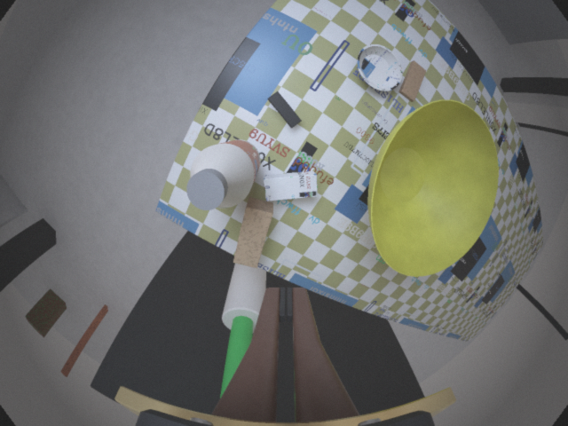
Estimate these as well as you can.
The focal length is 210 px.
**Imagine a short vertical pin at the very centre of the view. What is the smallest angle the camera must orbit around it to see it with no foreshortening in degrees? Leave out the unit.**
68

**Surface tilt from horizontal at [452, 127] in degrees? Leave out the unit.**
60

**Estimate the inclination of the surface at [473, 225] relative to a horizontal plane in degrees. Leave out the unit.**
71

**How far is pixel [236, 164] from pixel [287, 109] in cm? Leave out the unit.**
13.7

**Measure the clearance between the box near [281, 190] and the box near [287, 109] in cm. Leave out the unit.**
6.5

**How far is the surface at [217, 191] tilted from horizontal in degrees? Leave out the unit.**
0

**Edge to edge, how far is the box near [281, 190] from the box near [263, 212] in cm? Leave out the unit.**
0.8

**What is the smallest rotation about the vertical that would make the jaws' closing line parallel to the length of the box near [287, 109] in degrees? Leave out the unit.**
52

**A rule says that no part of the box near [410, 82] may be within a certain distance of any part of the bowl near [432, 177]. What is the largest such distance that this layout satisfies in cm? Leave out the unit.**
5.6

